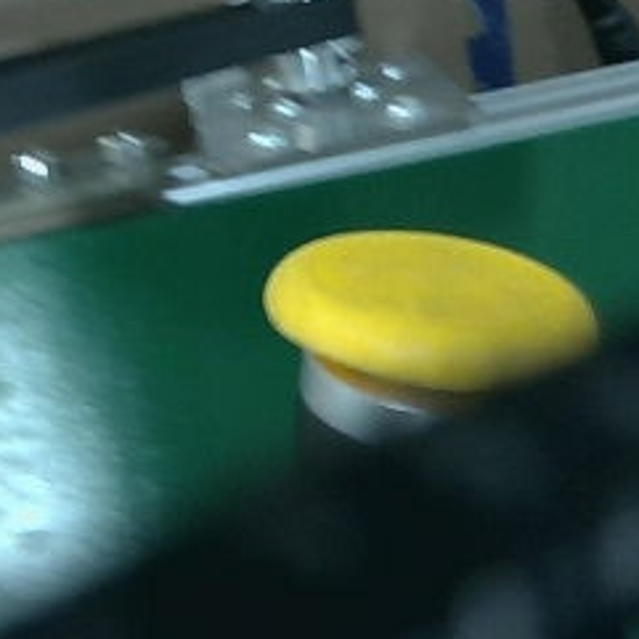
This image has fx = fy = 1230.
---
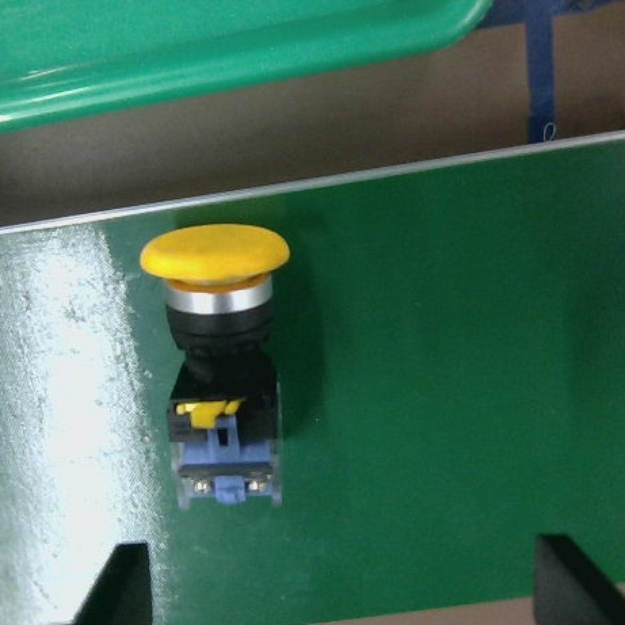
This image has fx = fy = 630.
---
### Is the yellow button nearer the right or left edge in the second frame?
left

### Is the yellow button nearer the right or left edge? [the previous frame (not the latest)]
right

